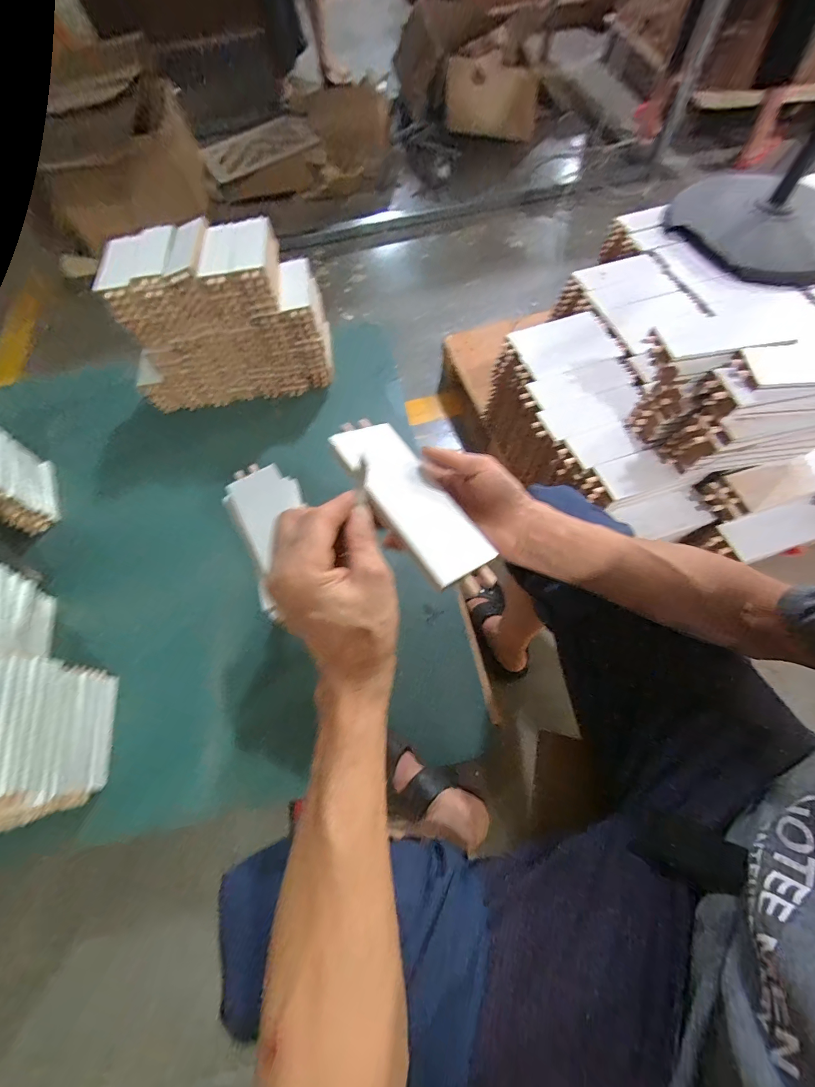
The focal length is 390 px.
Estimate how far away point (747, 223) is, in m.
0.79
